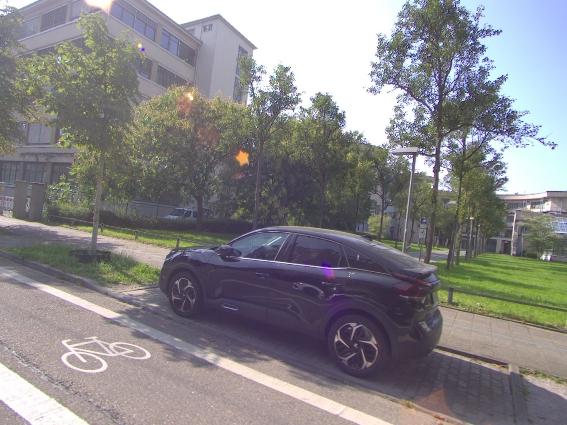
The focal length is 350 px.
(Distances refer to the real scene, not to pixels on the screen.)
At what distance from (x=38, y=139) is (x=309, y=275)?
137ft

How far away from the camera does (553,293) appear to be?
12177 millimetres

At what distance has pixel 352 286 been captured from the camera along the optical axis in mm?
4013

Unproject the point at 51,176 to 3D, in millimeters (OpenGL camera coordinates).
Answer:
(-23034, 3434, -34064)

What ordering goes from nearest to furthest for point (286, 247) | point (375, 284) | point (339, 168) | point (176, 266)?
1. point (375, 284)
2. point (286, 247)
3. point (176, 266)
4. point (339, 168)

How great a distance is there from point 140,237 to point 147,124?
6.11 m

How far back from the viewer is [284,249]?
466 centimetres

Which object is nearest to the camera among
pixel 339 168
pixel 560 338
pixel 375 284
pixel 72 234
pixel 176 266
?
pixel 375 284

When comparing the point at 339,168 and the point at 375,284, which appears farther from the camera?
the point at 339,168

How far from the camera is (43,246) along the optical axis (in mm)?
9034

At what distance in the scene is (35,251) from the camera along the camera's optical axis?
8.18m

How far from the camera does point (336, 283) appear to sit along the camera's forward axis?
401cm

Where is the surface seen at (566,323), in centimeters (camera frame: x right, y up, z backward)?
(581, -221, -736)

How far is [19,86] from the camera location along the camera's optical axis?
7.21m

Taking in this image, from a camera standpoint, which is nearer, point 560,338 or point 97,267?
point 560,338

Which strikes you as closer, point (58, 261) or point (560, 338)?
point (560, 338)

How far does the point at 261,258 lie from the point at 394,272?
6.23ft

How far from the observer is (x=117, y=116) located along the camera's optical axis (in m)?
7.51

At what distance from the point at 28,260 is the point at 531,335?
404 inches

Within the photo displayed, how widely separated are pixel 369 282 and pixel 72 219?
16832mm

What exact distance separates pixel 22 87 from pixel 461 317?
10.3 meters

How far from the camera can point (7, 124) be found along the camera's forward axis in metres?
15.0

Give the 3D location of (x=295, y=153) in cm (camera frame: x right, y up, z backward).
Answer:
(68, 323, -2029)
